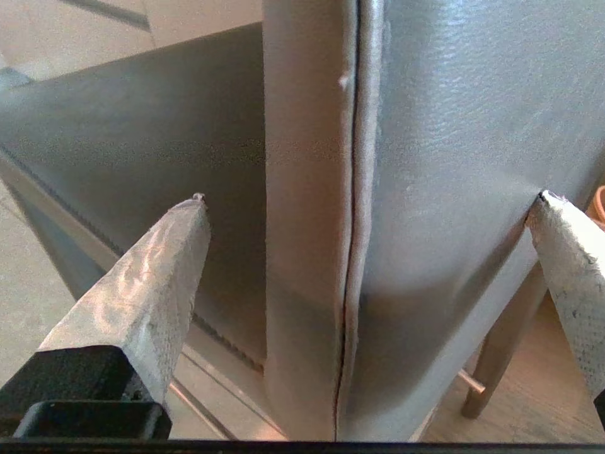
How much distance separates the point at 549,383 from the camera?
0.765 metres

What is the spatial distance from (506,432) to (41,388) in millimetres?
818

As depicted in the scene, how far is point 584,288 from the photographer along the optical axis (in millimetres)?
103

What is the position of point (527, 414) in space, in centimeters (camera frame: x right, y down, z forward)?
(41.8, 34.9, 72.0)

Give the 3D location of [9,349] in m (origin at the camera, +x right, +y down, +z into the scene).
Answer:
(-0.593, 0.248, 0.865)

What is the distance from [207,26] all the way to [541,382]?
940mm

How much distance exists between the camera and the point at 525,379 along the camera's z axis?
30.40 inches

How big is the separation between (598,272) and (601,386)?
0.028 meters

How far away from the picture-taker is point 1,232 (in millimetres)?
1117

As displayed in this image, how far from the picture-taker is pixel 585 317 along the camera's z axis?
4.02 inches

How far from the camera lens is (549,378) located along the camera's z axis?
77.3 cm

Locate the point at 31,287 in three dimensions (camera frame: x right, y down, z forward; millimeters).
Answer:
(-623, 141, 983)

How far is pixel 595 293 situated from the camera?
98mm

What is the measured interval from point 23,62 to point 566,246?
176.4 centimetres

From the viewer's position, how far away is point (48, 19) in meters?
1.166

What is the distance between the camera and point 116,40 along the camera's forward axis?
1011 mm

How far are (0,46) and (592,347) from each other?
75.04 inches

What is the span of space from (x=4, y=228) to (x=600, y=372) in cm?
134.3
